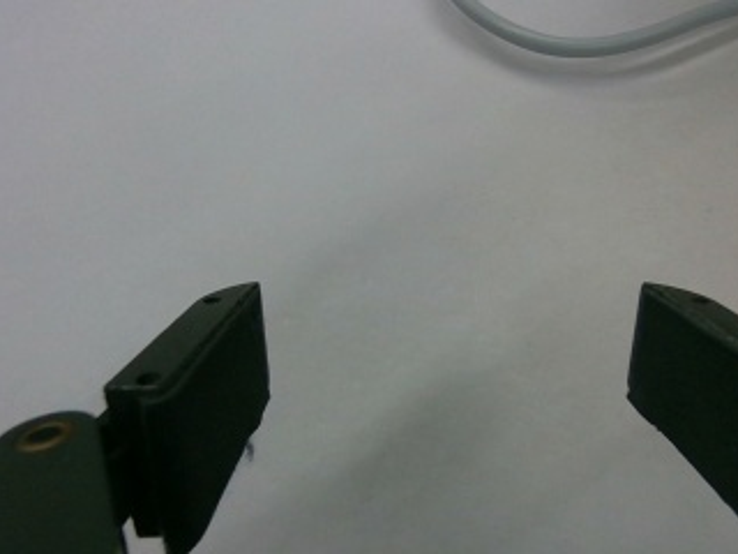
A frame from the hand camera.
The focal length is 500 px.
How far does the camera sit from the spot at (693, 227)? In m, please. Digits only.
0.158
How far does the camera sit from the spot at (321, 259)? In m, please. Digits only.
0.174
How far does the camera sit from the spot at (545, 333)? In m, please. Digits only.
0.149
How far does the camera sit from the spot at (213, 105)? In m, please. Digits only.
0.221
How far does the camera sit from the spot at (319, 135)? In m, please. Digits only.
0.203
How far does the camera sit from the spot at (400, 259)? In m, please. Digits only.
0.170
